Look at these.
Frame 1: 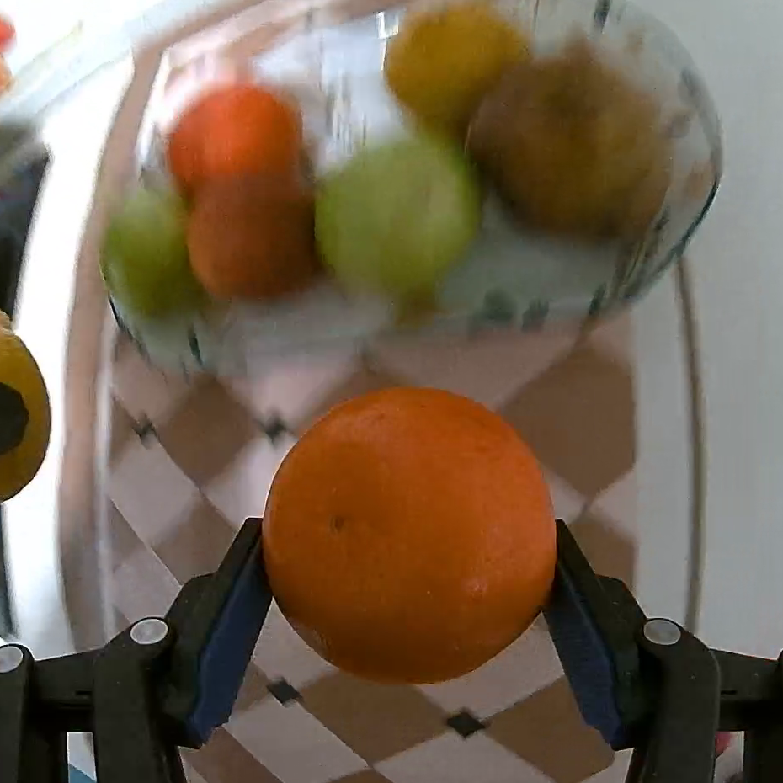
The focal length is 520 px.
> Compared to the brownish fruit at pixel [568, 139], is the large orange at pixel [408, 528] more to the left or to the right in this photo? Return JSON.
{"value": "left"}
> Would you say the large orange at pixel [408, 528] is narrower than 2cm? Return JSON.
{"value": false}
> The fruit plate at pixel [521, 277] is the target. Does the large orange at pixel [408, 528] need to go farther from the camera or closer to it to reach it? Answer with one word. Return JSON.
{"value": "farther"}
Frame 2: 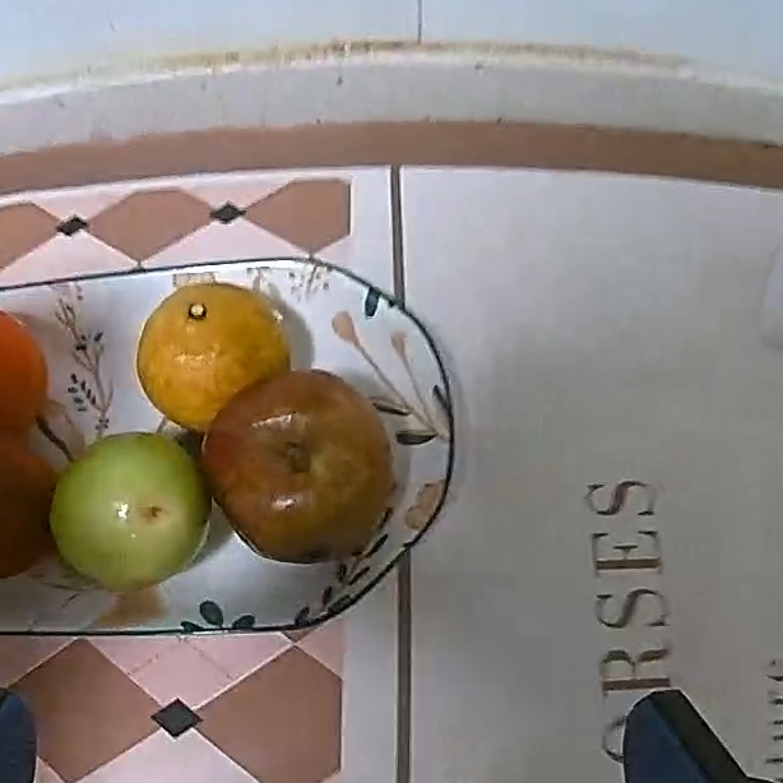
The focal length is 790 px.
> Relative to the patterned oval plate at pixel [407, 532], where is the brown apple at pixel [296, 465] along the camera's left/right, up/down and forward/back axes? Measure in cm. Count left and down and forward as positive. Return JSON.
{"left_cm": 4, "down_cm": -2, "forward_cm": -3}
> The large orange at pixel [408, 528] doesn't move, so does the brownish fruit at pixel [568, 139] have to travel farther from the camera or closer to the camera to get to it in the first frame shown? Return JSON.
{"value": "closer"}
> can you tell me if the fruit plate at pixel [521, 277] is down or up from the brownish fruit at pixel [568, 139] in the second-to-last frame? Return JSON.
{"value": "down"}
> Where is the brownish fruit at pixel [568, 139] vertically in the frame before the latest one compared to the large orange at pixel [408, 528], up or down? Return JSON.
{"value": "up"}
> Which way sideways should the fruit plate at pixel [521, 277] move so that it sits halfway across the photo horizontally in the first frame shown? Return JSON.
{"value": "left"}
